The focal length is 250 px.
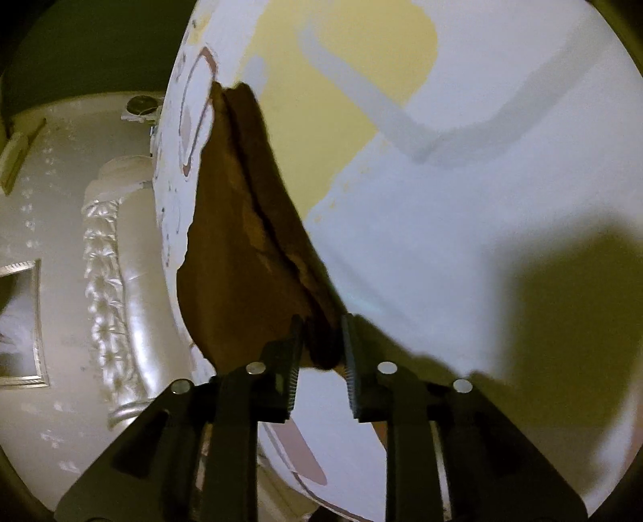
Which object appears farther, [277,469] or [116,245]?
[116,245]

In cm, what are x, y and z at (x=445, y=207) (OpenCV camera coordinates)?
(4.2, -1.8, 7.6)

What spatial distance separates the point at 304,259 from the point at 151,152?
188.4 centimetres

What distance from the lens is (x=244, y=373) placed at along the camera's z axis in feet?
0.254

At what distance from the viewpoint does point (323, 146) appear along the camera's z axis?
118 millimetres

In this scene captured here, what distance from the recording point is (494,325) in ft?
0.218

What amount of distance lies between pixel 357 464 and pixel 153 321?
114.7 centimetres

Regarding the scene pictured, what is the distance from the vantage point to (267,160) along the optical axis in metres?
0.158

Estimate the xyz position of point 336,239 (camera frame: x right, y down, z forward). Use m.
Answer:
(0.008, -0.011, 0.121)

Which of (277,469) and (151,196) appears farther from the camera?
(151,196)

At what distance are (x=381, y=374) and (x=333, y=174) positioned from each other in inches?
3.58

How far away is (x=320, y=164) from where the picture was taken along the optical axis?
0.401 feet

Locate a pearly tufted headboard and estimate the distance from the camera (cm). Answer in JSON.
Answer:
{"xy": [108, 289], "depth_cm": 91.8}

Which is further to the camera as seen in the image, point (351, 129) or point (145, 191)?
point (145, 191)

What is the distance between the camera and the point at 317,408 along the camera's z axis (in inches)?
6.34

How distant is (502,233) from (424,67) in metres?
0.067

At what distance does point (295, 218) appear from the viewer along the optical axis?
144 mm

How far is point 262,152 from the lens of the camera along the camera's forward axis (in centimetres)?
16.0
